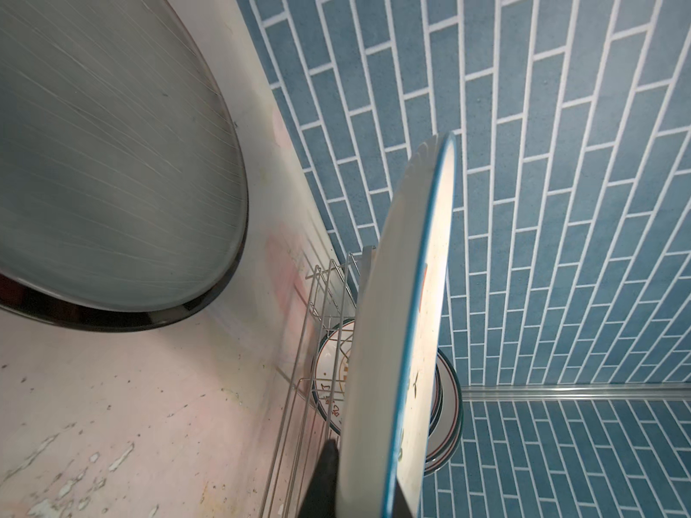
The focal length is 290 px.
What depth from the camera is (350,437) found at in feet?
0.189

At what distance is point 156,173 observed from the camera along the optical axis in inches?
8.22

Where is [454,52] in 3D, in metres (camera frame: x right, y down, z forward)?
(0.141, -0.246, 0.391)

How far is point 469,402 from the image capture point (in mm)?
884

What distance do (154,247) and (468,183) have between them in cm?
46.0

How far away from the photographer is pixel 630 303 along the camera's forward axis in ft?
1.955

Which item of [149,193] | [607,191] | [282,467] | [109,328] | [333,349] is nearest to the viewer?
[109,328]

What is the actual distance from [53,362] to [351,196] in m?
0.452

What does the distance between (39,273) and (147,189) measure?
0.268 feet

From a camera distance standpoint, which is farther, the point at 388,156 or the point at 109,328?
the point at 388,156

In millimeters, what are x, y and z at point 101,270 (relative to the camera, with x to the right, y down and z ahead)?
(-133, 6, 161)

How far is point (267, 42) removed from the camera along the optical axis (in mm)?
419

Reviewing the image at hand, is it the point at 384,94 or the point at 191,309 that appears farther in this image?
the point at 384,94

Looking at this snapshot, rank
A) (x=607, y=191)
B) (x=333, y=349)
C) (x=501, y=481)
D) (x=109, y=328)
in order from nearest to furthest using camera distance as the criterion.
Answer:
(x=109, y=328), (x=333, y=349), (x=607, y=191), (x=501, y=481)

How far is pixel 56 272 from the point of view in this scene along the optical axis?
14.2 centimetres

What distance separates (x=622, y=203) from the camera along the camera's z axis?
47.3 cm

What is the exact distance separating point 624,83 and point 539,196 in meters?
0.158

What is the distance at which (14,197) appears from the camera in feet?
0.462

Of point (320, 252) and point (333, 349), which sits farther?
point (320, 252)

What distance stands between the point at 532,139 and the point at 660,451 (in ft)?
2.710

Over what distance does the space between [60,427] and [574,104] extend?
595mm

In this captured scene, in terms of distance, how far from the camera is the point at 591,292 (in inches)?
23.32

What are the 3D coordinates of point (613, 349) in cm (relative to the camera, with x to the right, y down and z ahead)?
(66.6, 20.9, 69.1)
